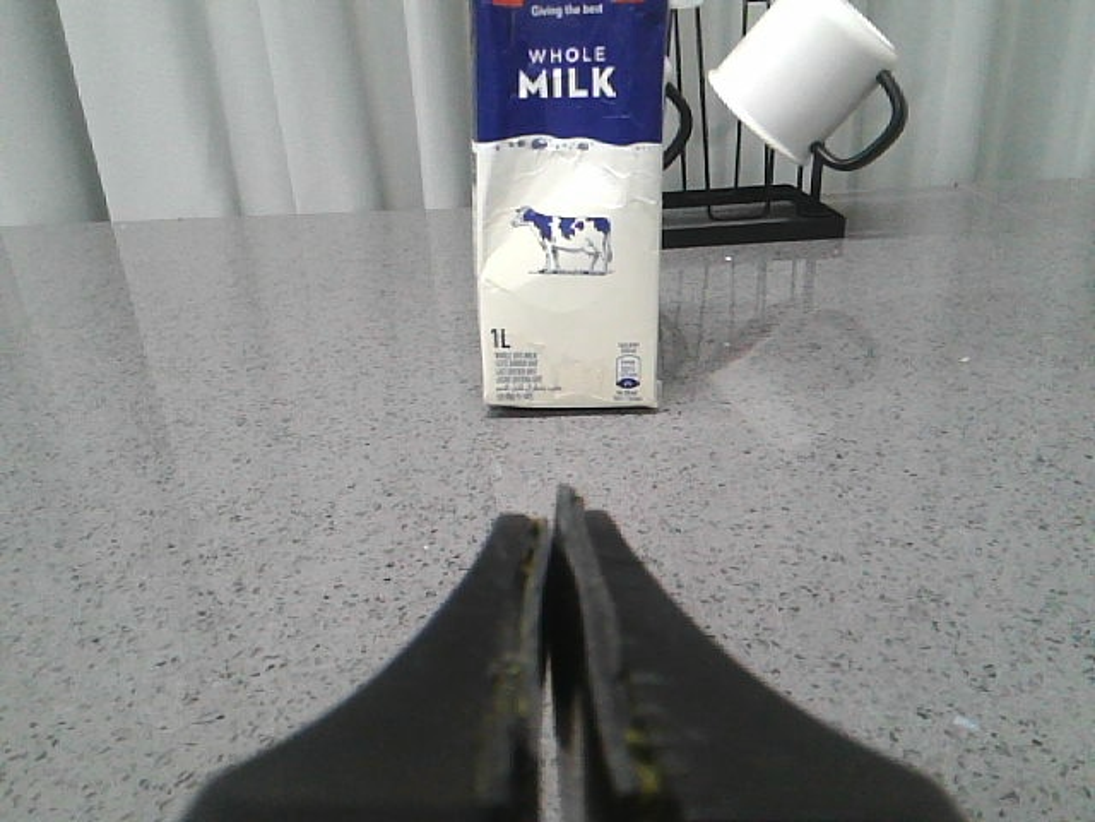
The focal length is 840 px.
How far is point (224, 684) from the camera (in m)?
0.223
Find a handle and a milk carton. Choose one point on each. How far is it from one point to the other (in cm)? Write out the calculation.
Handle: pixel (899, 110), depth: about 54.2 cm
Milk carton: pixel (568, 72), depth: about 30.7 cm
Gap in the image plane: about 22.5 cm
Depth gap = 54.2 - 30.7 = 23.5 cm
Total distance = sqrt(gap in the image plane^2 + depth gap^2) = sqrt(22.5^2 + 23.5^2) = 32.5 cm
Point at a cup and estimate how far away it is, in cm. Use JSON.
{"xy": [811, 59], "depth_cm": 52.0}
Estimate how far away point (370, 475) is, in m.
0.322
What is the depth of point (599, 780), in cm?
7.0
